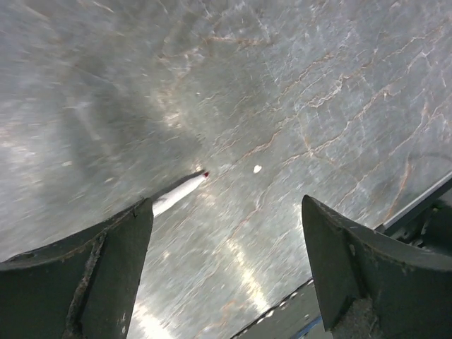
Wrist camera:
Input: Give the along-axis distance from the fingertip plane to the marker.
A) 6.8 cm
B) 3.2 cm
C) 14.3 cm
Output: B)
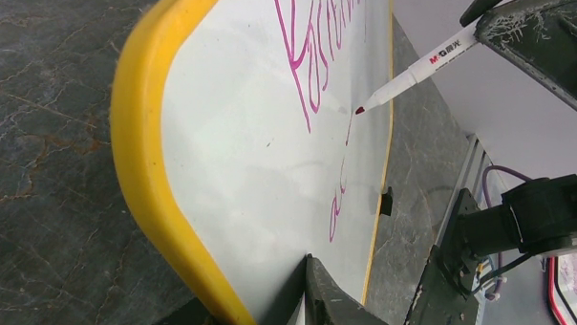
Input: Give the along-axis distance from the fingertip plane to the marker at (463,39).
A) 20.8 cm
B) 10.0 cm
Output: B)
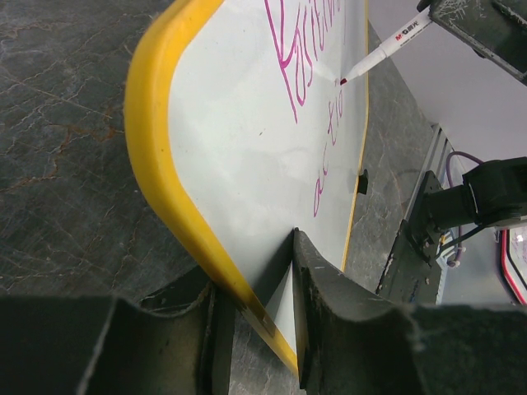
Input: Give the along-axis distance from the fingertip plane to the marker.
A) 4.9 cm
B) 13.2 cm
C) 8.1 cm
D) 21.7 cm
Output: B)
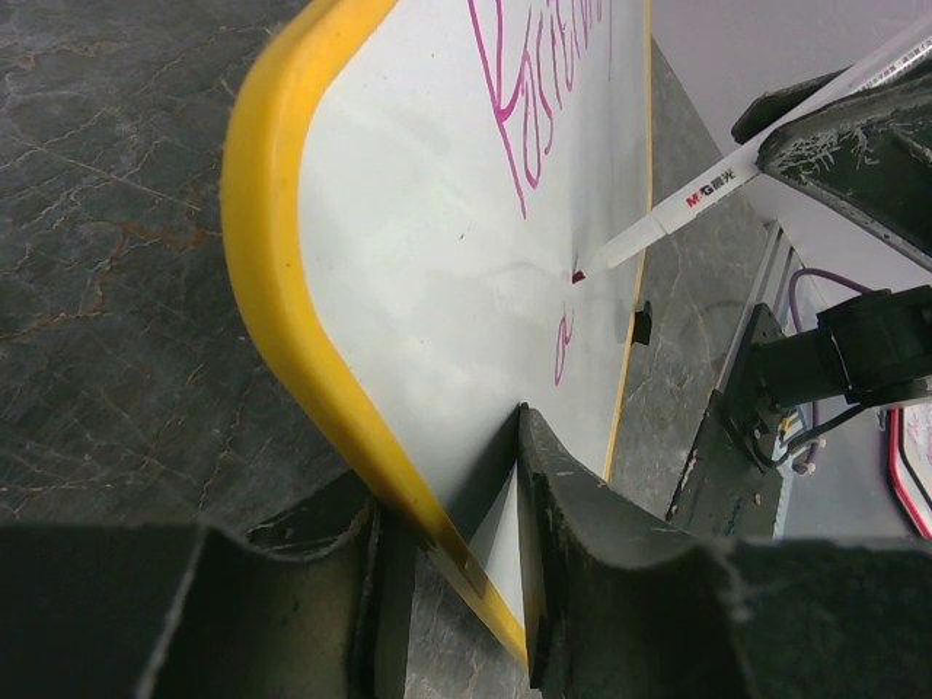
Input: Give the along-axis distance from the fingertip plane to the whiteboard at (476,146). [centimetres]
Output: 1.7 cm
